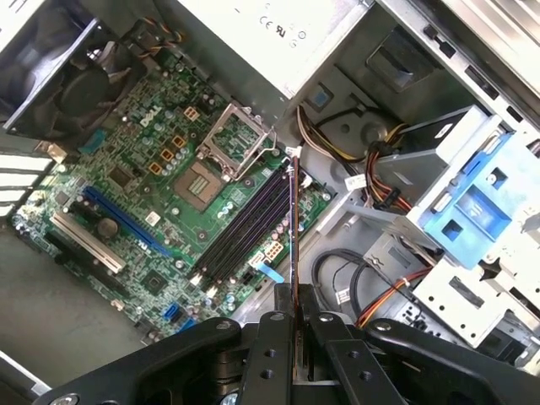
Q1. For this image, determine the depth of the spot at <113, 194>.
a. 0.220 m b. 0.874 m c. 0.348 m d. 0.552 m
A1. c. 0.348 m

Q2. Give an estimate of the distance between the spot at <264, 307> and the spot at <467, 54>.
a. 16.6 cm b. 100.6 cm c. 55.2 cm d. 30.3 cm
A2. d. 30.3 cm

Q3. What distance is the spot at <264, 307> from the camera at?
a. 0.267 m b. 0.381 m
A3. b. 0.381 m

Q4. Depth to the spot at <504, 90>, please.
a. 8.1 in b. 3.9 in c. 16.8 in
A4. a. 8.1 in

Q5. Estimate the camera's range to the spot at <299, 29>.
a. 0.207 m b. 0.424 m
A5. a. 0.207 m

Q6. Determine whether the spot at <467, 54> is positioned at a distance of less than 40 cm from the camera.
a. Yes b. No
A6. a. Yes

